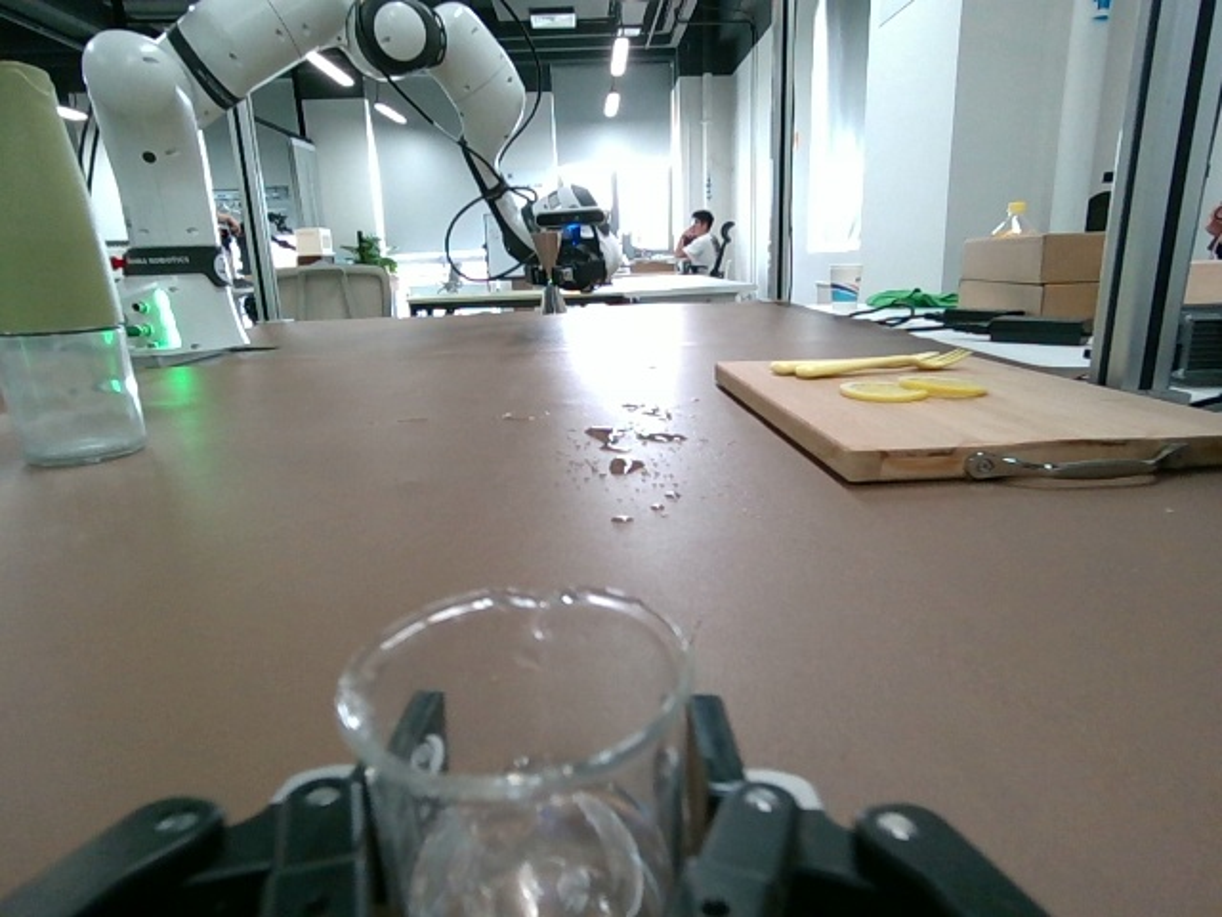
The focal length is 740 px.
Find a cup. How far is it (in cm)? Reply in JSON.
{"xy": [516, 725], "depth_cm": 15.8}
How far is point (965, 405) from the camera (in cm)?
46.3
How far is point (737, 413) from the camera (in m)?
0.545
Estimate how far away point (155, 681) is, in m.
0.214
